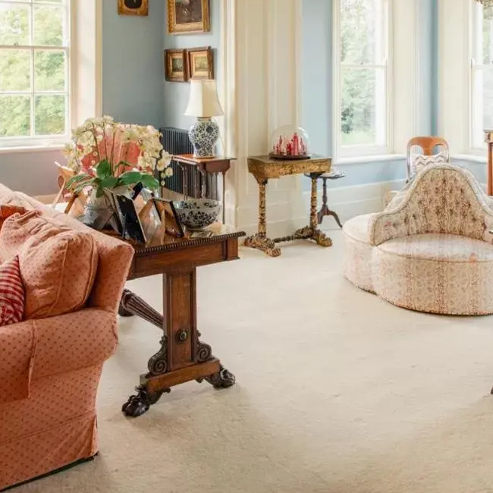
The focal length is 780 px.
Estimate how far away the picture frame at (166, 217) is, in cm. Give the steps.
Endpoints: (161, 198), (177, 238)
Real size ≈ 20.2 cm
Apparent size = sqrt((177 - 161)^2 + (238 - 198)^2) = 43 px
Depth = focal length * real size / apparent size = 780 * 20.2 / 43 = 366.4 cm
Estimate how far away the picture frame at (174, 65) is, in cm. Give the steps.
Endpoints: (176, 49), (176, 82)
Real size ≈ 33.0 cm
Apparent size = 82 - 49 = 33 px
Depth = focal length * real size / apparent size = 780 * 33.0 / 33 = 780.0 cm
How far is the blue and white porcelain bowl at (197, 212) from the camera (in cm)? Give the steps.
Endpoints: (175, 209), (220, 209)
Real size ≈ 20.6 cm
Apparent size = 220 - 175 = 45 px
Depth = focal length * real size / apparent size = 780 * 20.6 / 45 = 357.1 cm
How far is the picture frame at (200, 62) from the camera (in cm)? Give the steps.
Endpoints: (200, 47), (200, 79)
Real size ≈ 29.6 cm
Apparent size = 79 - 47 = 32 px
Depth = focal length * real size / apparent size = 780 * 29.6 / 32 = 721.5 cm
